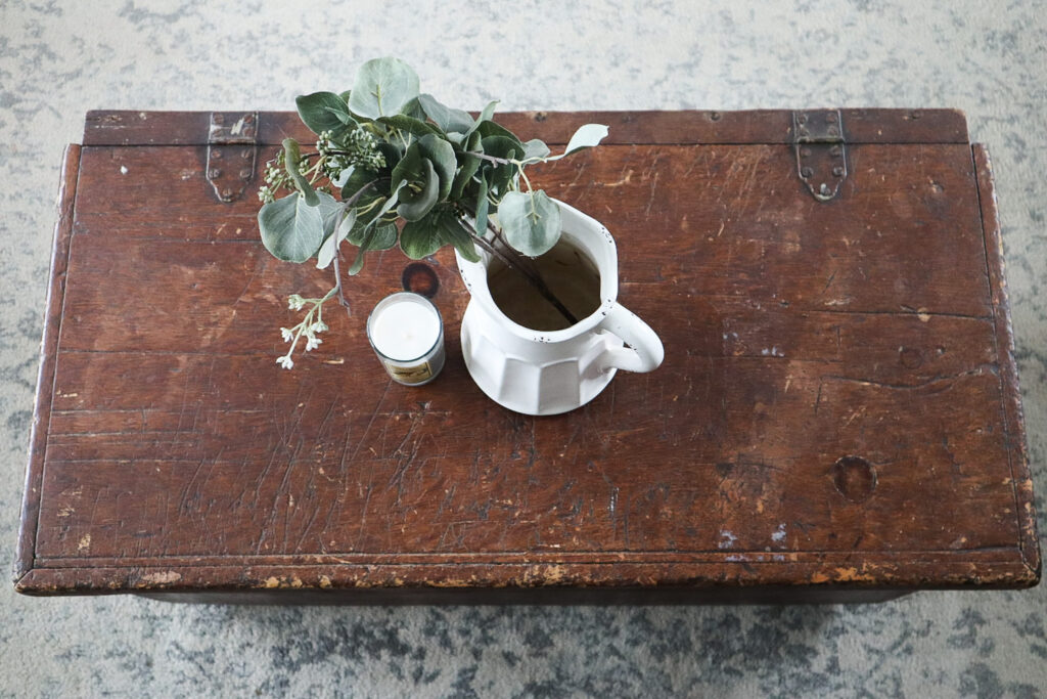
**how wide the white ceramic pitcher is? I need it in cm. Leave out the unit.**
15

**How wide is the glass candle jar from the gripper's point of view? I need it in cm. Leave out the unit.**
7

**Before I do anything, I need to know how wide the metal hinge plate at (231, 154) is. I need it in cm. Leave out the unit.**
5

